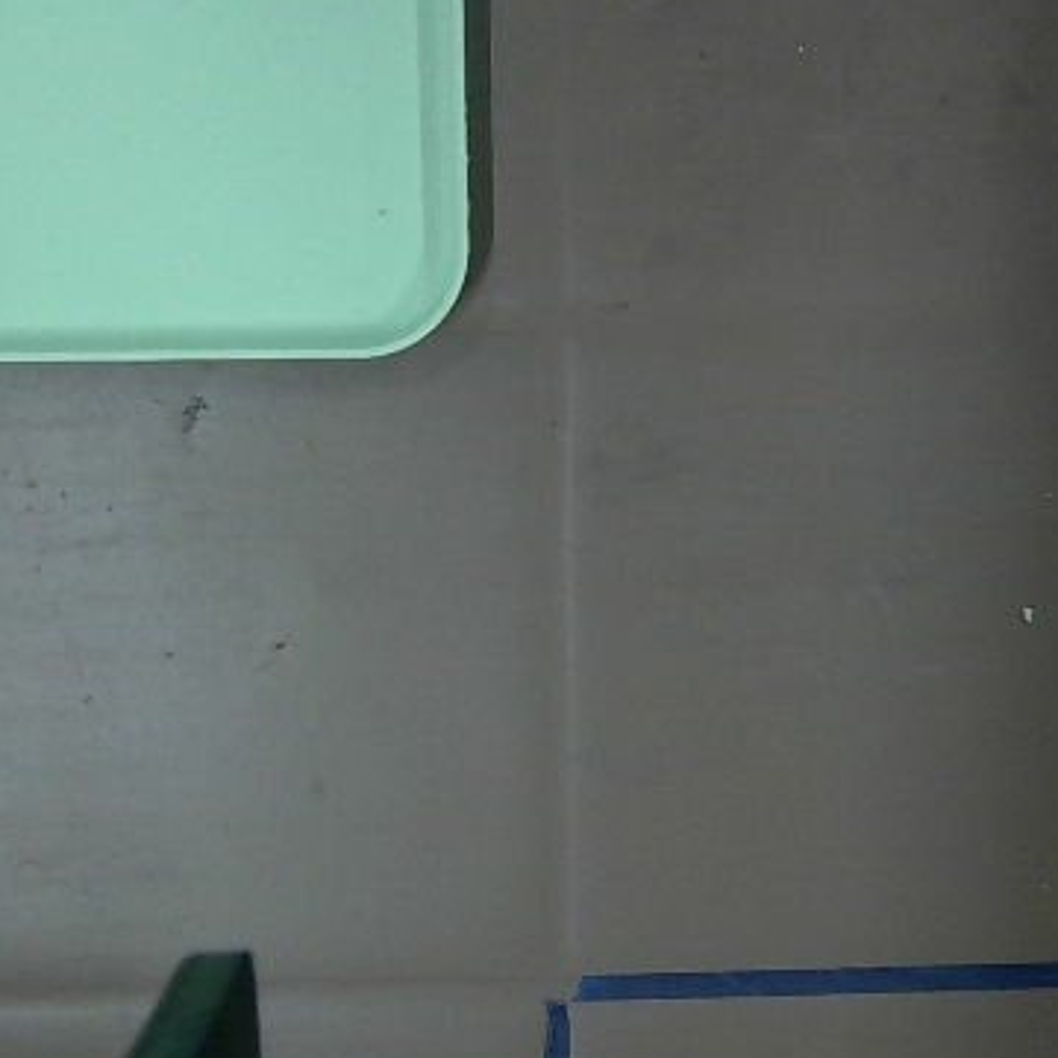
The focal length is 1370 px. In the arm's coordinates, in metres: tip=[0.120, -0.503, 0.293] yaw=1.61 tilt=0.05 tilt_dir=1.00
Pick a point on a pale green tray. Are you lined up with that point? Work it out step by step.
Pale green tray: at (7, 69)
Spot straight below the gripper: (575, 554)
Error right in the picture ≈ -0.167 m
Error up in the picture ≈ 0.157 m
Picture right, in the arm's axes = (cos(yaw), sin(yaw)) = (cos(1.61), sin(1.61)) = (-0.039, 0.999)
Picture up, in the arm's axes = (-sin(yaw), cos(yaw)) = (-0.999, -0.039)
Move = error right · picture right + error up · picture up = -0.167 · (-0.039, 0.999) + 0.157 · (-0.999, -0.039) = (-0.150, -0.173) m
New position = tip + move = (0.120, -0.503) + (-0.150, -0.173) = (-0.030, -0.676) m
Distance to move = √((-0.150)² + (-0.173)²) = 0.229 m
Lined up (within 0.02 m)? 0.229 ≥ 0.02, so no
